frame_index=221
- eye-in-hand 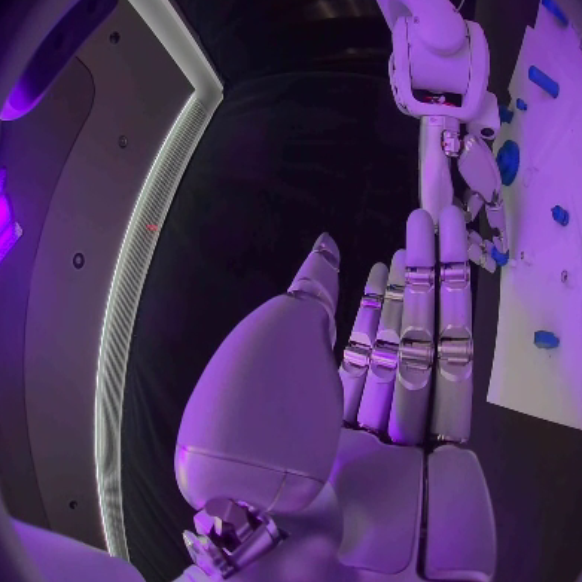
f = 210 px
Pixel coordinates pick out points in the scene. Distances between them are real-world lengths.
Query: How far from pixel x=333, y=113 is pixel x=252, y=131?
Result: 0.453 m
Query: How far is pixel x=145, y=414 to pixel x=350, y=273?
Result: 1.219 m
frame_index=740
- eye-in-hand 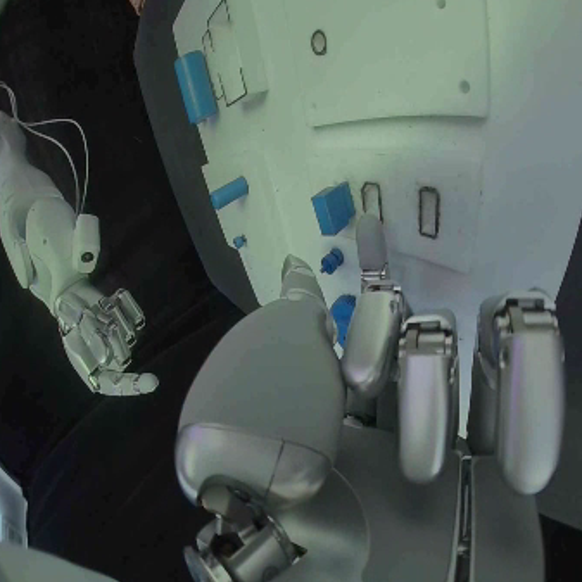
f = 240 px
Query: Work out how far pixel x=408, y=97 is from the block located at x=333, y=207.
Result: 0.065 m
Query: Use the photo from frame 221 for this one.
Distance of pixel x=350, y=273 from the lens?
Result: 0.624 m
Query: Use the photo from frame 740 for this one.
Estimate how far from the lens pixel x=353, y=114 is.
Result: 0.118 m
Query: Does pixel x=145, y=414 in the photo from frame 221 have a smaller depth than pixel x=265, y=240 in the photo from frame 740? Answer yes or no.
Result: No
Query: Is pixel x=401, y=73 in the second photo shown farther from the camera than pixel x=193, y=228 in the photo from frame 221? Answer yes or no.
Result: No
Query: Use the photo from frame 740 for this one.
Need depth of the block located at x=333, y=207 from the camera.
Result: 0.134 m
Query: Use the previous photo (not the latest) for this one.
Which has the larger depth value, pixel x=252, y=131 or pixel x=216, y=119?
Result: Pixel x=216, y=119
